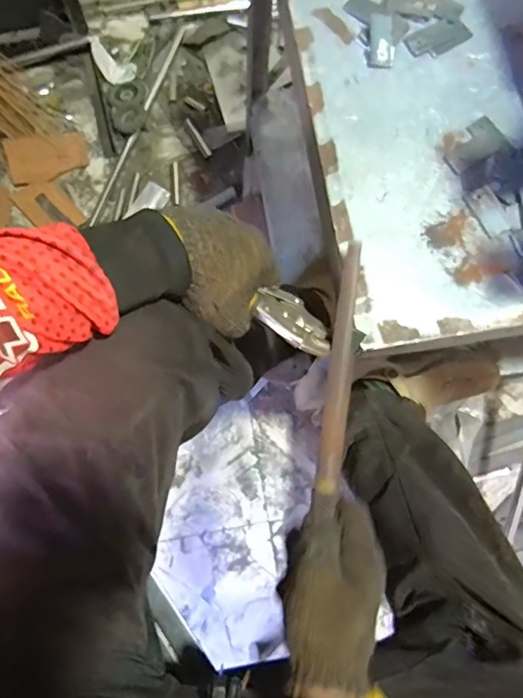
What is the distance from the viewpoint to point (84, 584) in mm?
344

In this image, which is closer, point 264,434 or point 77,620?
point 77,620

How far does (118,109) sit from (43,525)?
3.078 ft

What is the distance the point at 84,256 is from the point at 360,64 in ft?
1.19

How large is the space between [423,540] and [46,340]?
419mm

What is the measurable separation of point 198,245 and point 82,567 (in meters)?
0.24

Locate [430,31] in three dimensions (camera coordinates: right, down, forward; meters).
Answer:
(0.170, -0.319, 0.494)

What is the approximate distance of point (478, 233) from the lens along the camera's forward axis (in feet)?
1.47

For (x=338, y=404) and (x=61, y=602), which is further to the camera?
(x=338, y=404)

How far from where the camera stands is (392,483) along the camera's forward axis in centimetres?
58.9

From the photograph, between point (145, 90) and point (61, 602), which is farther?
point (145, 90)

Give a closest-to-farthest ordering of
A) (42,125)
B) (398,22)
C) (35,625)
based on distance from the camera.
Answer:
(35,625) → (398,22) → (42,125)

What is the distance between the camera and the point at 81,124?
40.08 inches

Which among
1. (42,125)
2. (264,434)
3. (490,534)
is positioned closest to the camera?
(490,534)

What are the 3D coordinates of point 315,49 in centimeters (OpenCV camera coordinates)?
(5.4, -29.6, 48.7)

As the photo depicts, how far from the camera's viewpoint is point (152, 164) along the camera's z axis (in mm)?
1021

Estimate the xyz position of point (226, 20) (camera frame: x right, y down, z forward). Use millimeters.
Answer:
(-78, -721, 1081)

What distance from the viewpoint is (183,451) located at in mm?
899

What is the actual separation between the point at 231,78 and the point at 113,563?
1.02m

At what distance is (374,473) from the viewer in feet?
2.07

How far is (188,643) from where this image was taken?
1.603 ft

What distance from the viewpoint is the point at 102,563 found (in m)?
0.35

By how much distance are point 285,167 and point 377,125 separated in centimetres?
40.6
